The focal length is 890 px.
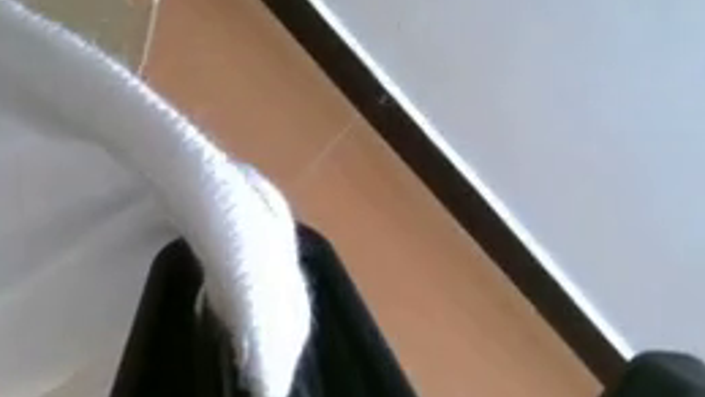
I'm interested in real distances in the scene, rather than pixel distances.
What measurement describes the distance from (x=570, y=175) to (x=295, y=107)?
485mm

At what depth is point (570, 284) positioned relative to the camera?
1.735m

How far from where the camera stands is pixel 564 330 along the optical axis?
69.42 inches

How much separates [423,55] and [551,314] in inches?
21.62

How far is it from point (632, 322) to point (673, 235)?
0.238m

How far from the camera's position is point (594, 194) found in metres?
1.585

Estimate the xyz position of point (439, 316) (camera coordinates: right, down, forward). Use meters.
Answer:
(0.151, 0.216, 1.658)

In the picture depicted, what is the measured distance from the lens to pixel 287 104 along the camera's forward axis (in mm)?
1661

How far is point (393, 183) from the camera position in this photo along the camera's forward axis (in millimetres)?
1716

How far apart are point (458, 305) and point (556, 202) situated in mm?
247

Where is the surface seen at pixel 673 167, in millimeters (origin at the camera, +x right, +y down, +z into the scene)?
(468, -40, 1463)

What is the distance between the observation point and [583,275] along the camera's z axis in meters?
1.715

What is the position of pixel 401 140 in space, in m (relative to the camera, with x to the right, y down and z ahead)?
(0.082, -0.105, 1.720)

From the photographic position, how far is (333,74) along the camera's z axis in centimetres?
171.8

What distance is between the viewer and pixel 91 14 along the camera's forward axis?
49.20 inches

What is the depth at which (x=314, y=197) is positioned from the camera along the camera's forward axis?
1.613m

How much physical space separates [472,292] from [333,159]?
357 mm
